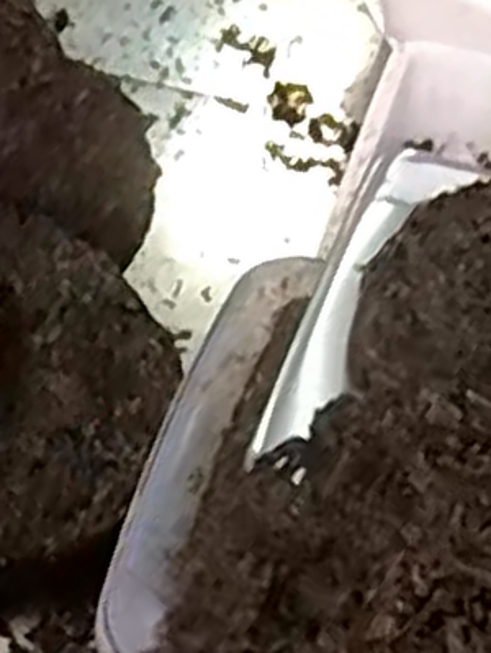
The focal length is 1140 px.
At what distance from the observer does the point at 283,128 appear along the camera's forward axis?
3.447 feet

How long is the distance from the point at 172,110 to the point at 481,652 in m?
0.81

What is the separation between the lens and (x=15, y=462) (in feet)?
2.25

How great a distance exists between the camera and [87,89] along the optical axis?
856 millimetres

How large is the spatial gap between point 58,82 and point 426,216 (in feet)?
1.26

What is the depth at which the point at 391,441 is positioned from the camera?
1.181 feet

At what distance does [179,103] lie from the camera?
3.478ft

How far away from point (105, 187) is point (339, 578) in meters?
0.56

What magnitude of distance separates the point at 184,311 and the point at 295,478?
532mm

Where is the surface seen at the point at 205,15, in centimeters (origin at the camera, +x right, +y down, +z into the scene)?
(-4.0, -31.2, 112.9)

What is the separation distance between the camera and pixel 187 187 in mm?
1010

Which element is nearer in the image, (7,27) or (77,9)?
(7,27)

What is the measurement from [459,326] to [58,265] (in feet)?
1.03

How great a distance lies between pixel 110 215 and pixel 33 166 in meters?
0.07

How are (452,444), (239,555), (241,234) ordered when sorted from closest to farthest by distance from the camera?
1. (452,444)
2. (239,555)
3. (241,234)

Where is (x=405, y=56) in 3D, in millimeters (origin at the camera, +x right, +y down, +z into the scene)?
(134, -227, 946)

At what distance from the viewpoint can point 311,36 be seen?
44.16 inches

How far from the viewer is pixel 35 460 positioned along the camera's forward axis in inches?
27.14

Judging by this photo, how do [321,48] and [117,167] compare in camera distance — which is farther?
[321,48]

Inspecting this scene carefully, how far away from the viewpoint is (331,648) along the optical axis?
1.151ft

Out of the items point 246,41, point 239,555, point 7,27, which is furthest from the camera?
point 246,41

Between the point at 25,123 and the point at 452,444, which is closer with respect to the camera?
the point at 452,444

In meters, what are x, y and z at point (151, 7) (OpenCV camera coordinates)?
(-0.095, -0.320, 1.128)
